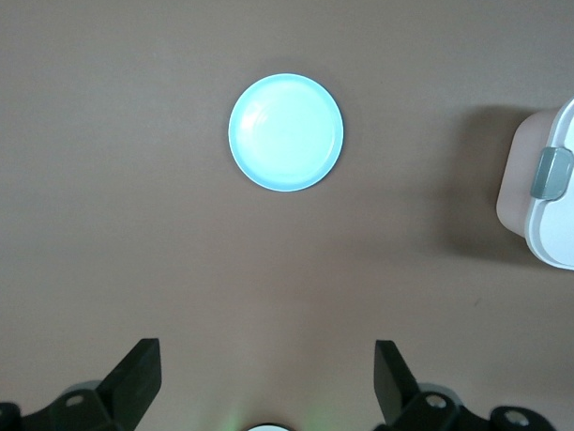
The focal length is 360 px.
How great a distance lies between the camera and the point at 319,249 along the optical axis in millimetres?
640

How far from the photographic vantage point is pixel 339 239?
2.084ft

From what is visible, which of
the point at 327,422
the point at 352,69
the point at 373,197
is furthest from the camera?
the point at 327,422

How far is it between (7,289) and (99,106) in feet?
1.286

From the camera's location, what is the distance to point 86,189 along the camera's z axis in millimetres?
637

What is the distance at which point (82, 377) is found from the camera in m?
0.711

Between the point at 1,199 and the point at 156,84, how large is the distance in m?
0.352

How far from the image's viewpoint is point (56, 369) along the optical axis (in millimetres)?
709

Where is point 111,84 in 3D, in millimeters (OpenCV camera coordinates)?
(-290, -215, 601)

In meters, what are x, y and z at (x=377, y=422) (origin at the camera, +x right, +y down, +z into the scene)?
(0.179, 0.408, 0.703)

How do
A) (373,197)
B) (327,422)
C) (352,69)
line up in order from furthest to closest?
1. (327,422)
2. (373,197)
3. (352,69)

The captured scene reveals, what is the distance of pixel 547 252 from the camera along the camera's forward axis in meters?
0.466

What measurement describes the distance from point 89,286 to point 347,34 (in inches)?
24.82

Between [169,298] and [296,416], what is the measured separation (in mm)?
343

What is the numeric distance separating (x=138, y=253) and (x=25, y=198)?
0.220m

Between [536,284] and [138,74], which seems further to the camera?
[536,284]

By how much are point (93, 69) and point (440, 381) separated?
0.830 meters

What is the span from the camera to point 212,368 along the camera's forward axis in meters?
0.694

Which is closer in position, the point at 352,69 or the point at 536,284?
the point at 352,69

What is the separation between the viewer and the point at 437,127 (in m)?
0.592

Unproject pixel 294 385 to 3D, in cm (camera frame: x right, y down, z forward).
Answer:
(1.4, 32.9, 69.5)

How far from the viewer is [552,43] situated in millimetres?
561
